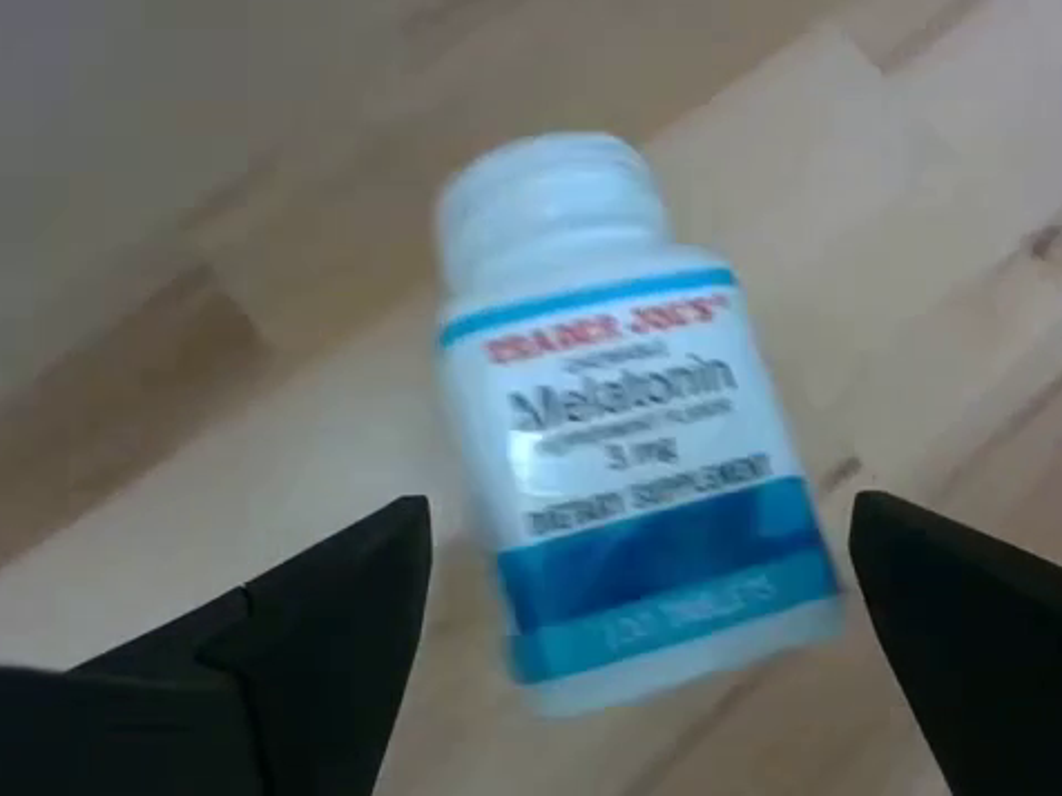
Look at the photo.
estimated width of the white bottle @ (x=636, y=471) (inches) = 1.8
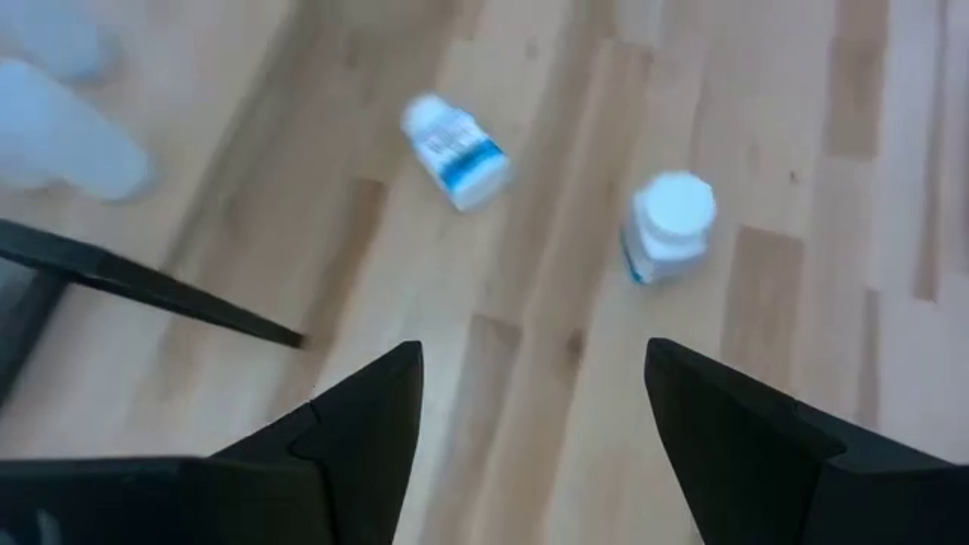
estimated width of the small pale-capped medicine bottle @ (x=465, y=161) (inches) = 1.9
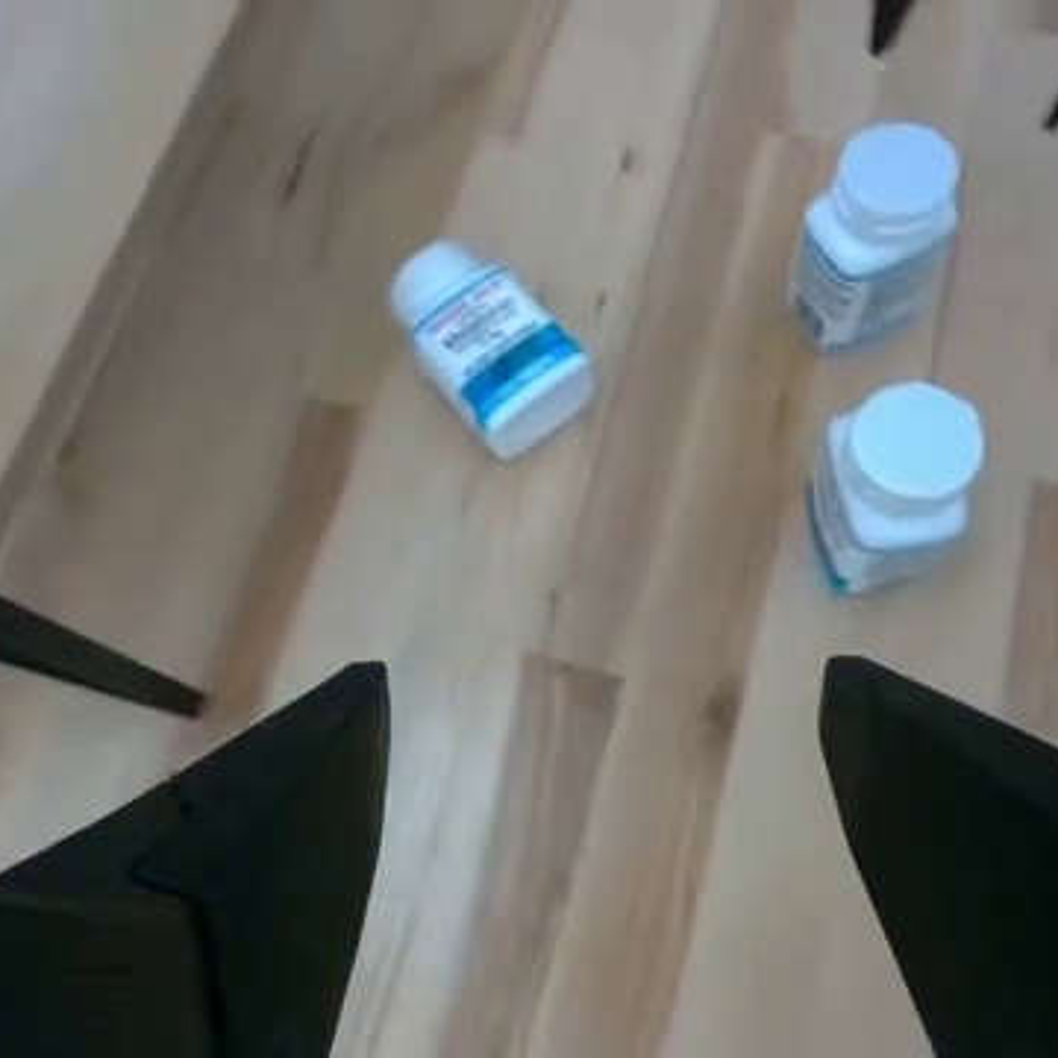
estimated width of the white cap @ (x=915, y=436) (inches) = 1.6
